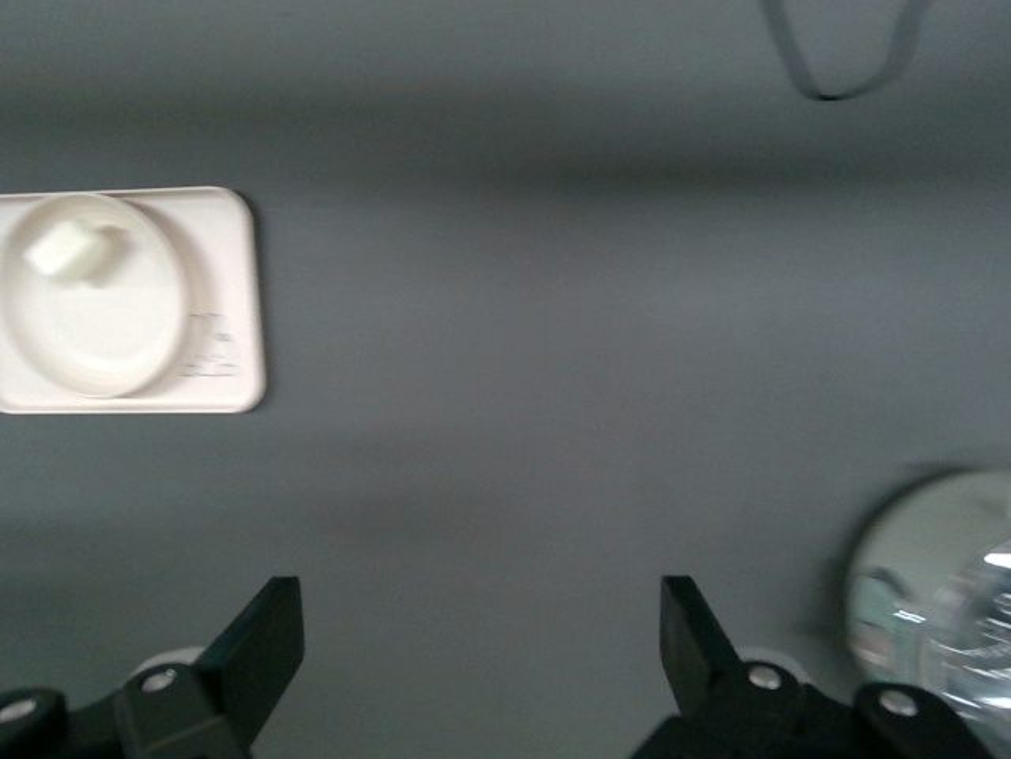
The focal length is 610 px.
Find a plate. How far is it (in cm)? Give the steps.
Pixel: (103, 336)
Edge pixels: (93, 195), (93, 396)
Size in the image = 396 − 195 = 201 px
Actual size ≈ 20.2 cm
Depth = focal length × actual size ÷ size in the image = 610 × 20.2 ÷ 201 = 61.3 cm
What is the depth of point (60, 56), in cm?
59.0
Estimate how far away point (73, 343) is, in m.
0.63
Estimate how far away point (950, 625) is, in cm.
46.3
